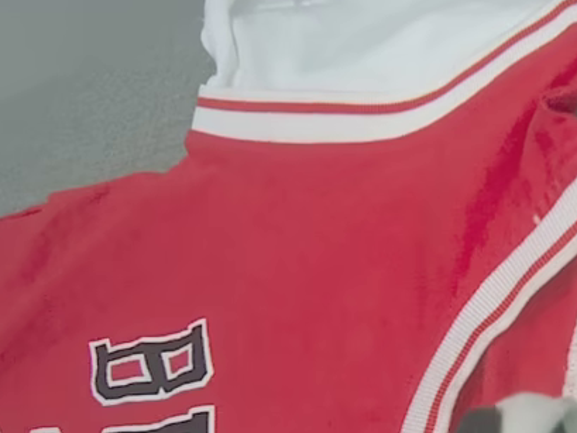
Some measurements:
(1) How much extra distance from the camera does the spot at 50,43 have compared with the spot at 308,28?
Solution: 63.5 centimeters
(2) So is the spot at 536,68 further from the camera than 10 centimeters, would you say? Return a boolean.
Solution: true
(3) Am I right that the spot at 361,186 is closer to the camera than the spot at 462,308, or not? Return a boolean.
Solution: false
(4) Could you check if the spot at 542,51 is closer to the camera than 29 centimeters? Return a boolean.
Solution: true
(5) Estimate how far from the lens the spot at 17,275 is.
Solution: 31.5 centimeters
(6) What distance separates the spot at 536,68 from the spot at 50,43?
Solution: 79.7 centimeters
